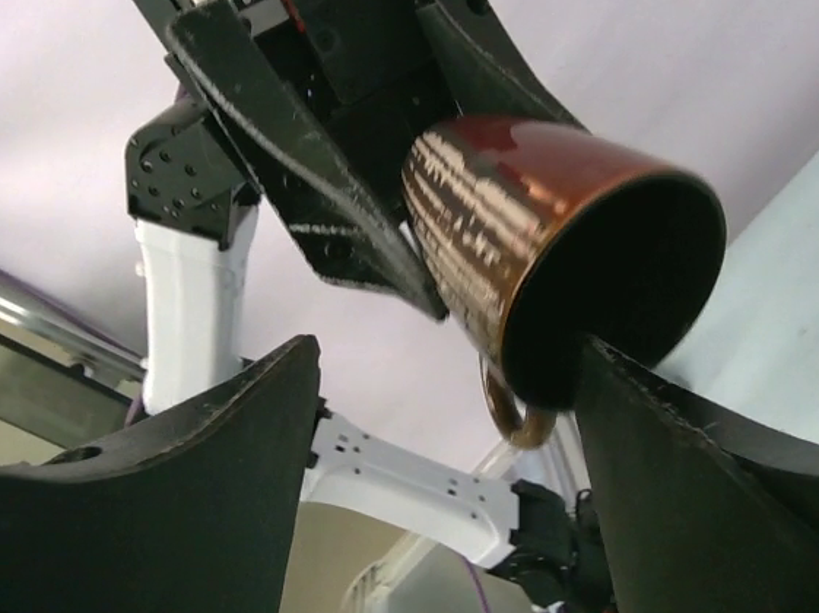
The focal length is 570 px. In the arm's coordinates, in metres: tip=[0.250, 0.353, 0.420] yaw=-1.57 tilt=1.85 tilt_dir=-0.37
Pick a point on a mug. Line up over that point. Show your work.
Mug: pixel (555, 232)
Where the gripper would land: below the image
Gap right in the image ≈ 0.044 m
Gap up in the image ≈ -0.023 m (measured parallel to the ground, though from here the point appears above the landing spot)
Image right, in the arm's axes = (cos(yaw), sin(yaw)) = (cos(-1.57), sin(-1.57)) = (0.001, -1.000)
Image up, in the arm's axes = (-sin(yaw), cos(yaw)) = (1.000, 0.001)
Move = gap right · image right + gap up · image up = 0.044 · (0.001, -1.000) + (-0.023) · (1.000, 0.001) = (-0.023, -0.044) m
New position = tip + move = (0.250, 0.353) + (-0.023, -0.044) = (0.227, 0.309) m
Length of the move = √((-0.023)² + (-0.044)²) = 0.050 m
Already lined up (within 0.02 m)? 0.050 ≥ 0.02, so no
